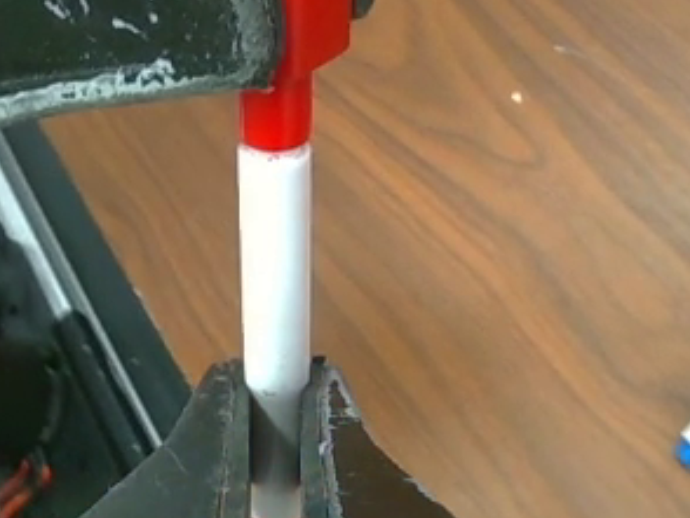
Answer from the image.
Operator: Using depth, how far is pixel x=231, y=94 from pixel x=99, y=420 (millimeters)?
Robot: Around 175 mm, point to point.
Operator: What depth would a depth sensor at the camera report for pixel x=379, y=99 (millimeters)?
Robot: Somewhere near 426 mm.
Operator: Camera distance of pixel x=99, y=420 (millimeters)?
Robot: About 433 mm from the camera.
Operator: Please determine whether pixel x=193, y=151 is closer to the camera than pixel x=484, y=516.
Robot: no
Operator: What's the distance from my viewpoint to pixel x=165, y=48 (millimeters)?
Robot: About 98 mm.
